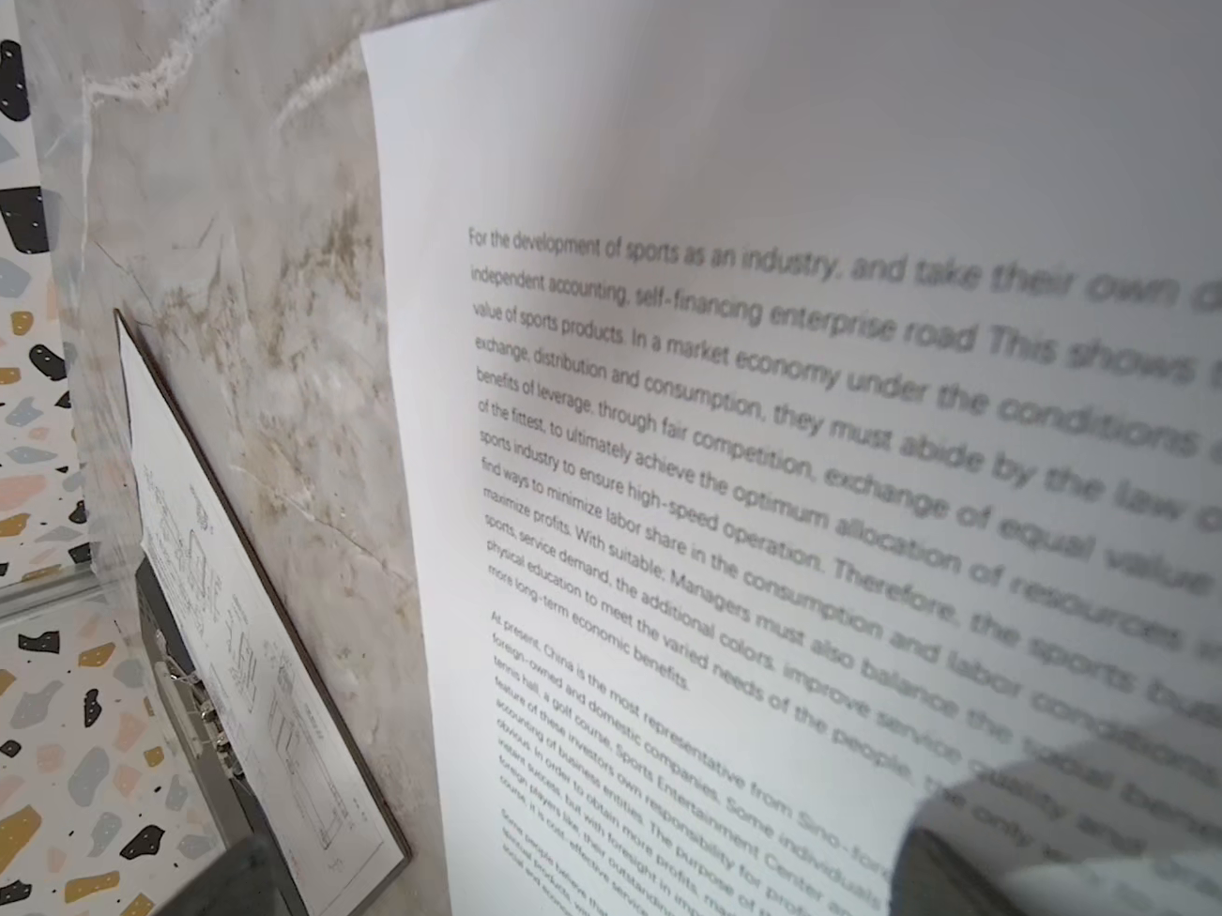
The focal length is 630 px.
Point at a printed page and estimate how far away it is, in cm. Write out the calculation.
Pixel: (333, 833)
Opposite edges: (125, 380), (363, 899)
Size in the image = sqrt((363 - 125)^2 + (899 - 380)^2) = 571 px
Real size ≈ 30.4 cm
Depth = focal length * real size / size in the image = 630 * 30.4 / 571 = 33.5 cm
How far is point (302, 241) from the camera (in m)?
0.178
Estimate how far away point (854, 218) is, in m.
0.077
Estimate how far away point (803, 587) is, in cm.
9.6
